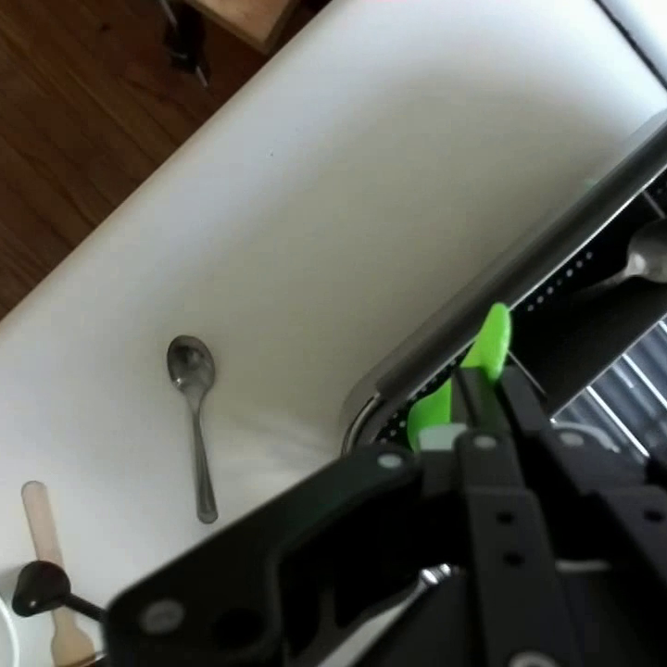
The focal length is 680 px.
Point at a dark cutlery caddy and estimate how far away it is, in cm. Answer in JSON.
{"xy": [570, 339], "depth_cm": 34.2}
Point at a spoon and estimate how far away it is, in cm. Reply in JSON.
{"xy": [187, 358], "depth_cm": 43.9}
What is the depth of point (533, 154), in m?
0.454
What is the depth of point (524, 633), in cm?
7.3
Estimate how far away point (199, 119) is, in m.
1.334
